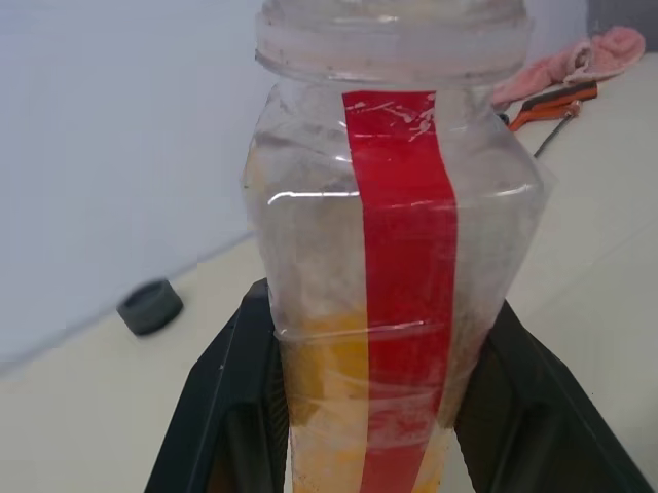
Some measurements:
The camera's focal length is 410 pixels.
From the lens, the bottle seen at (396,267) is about 6 centimetres away.
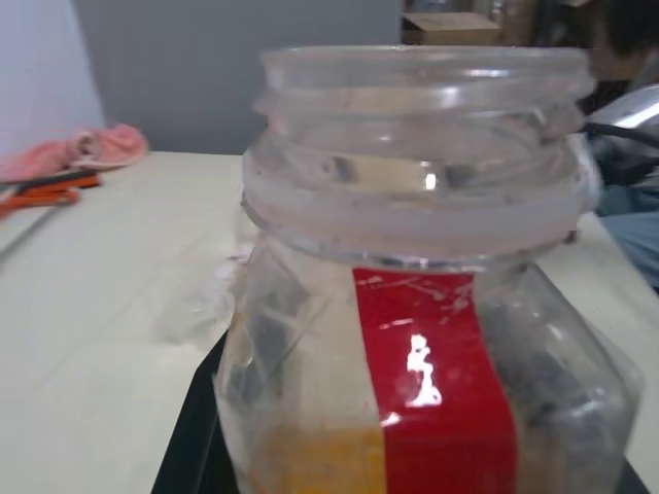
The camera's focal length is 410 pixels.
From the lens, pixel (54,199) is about 50 centimetres away.
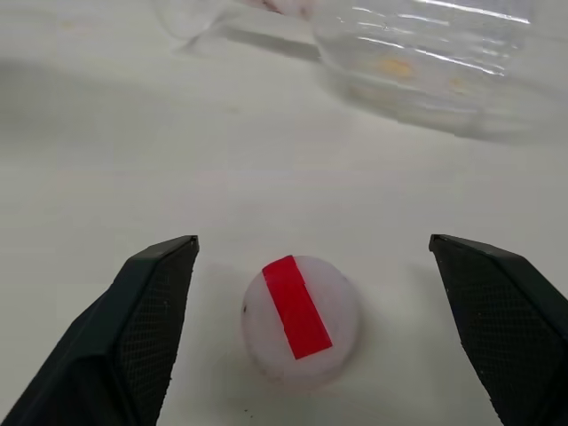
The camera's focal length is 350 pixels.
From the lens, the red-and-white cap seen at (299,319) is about 10 centimetres away.
